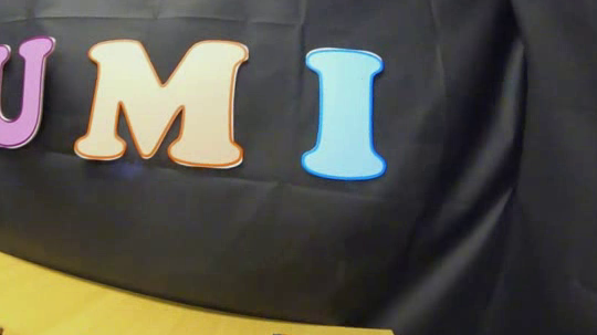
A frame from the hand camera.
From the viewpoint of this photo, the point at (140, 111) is 70.9 centimeters away.
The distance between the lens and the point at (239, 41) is 74.9 centimeters.
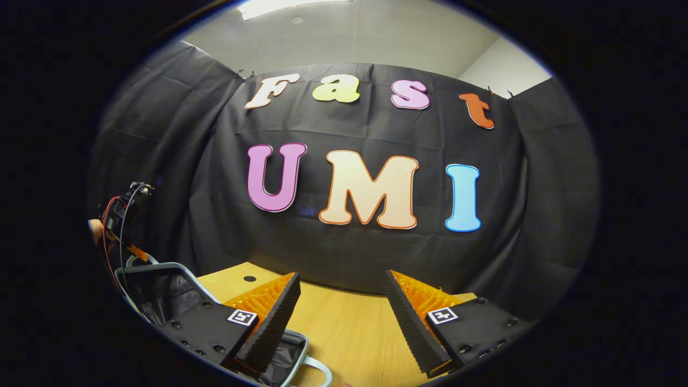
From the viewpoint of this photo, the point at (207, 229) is 69.7 centimeters away.
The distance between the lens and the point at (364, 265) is 63.3 centimeters.
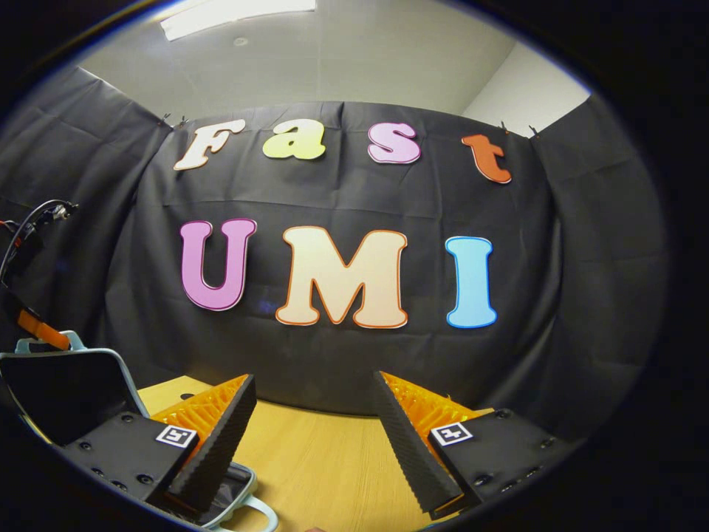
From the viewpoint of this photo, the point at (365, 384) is 62.7 centimeters away.
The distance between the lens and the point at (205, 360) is 60.5 centimeters.
